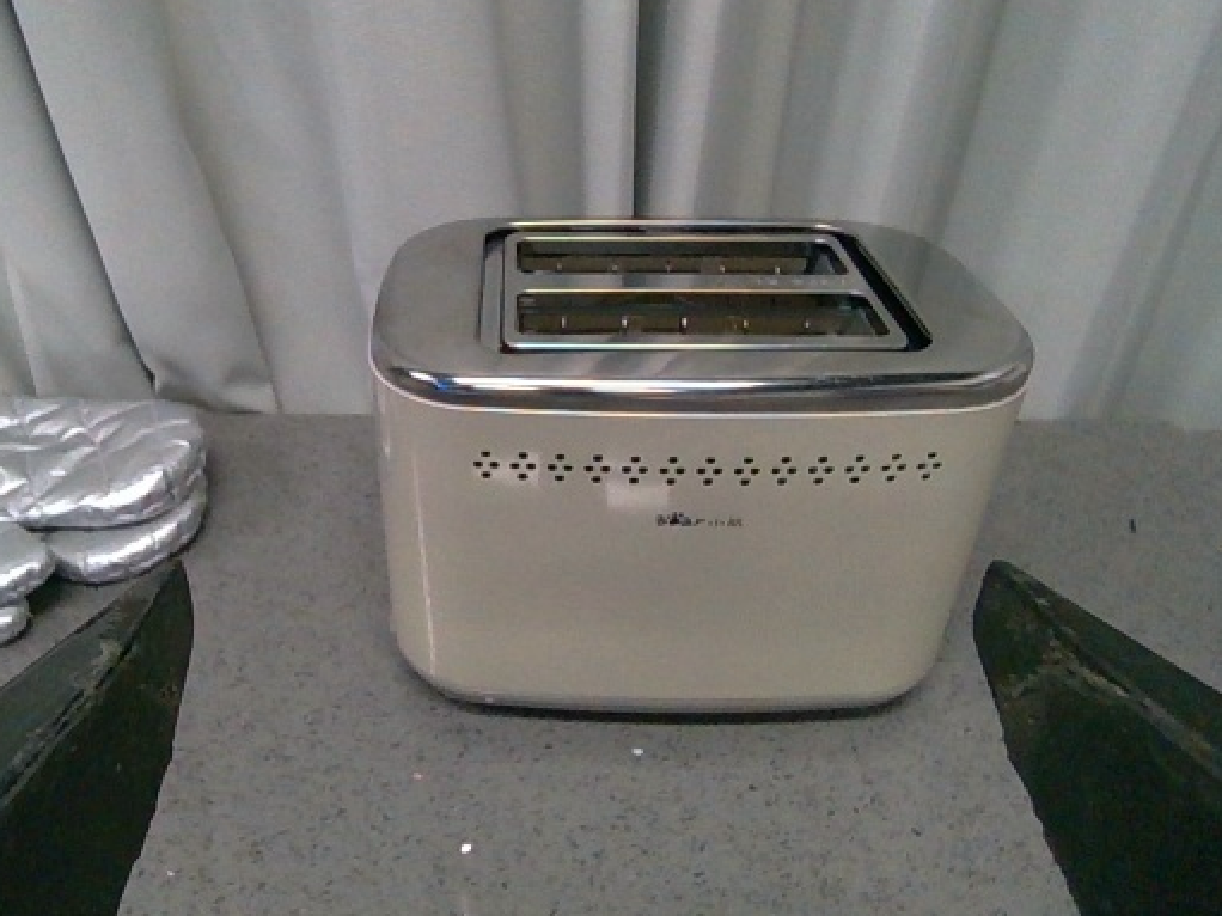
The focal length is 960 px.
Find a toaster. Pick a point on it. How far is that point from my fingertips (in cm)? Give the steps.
Where the fingertips would meet: pixel (561, 586), depth ≈ 10.0 cm
Toaster: pixel (701, 484), depth ≈ 34.3 cm
Forward = object depth − fingertip depth = 34.3 − 10.0 = 24.3 cm
Right of the fingertips ≈ 6.9 cm
Down from the fingertips ≈ 1.8 cm
Distance = √(forward² + right² + down²) = √(24.3² + 6.9² + 1.8²) = 25.3 cm
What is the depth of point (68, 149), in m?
0.523
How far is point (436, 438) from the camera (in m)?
0.343
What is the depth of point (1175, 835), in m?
0.075
